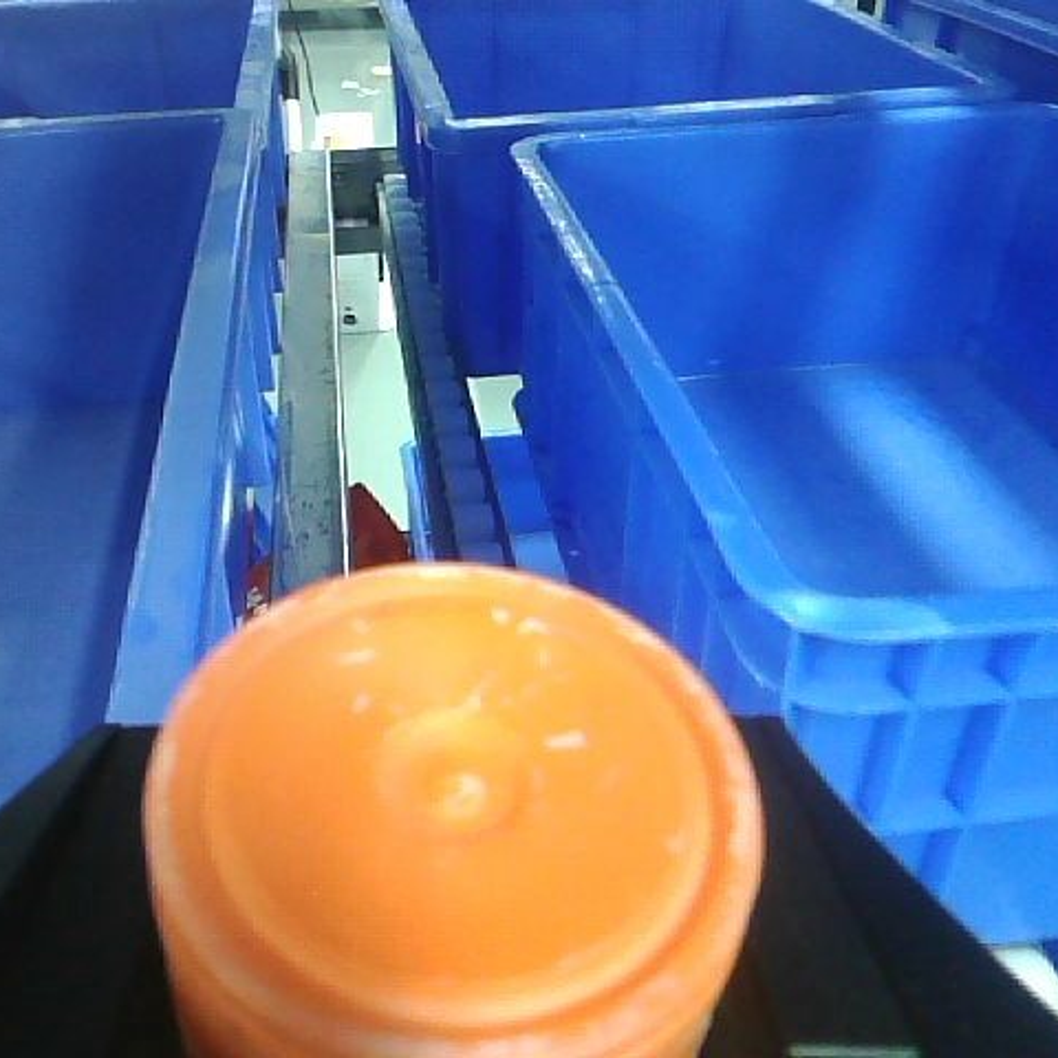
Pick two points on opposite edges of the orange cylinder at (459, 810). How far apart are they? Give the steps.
Real span ~ 4.7 cm
Edge pixels: (144, 810), (761, 810)
Apparent span = 761 - 144 = 617 px
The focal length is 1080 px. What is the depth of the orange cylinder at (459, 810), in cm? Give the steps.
Depth = focal length * real span / apparent span = 1080 * 4.7 / 617 = 8.2 cm
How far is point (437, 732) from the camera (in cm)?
8.5
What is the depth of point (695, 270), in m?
0.643
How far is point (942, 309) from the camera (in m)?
0.676
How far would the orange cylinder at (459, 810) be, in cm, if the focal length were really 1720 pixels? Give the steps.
Depth = focal length * real span / apparent span = 1720 * 4.7 / 617 = 13.1 cm
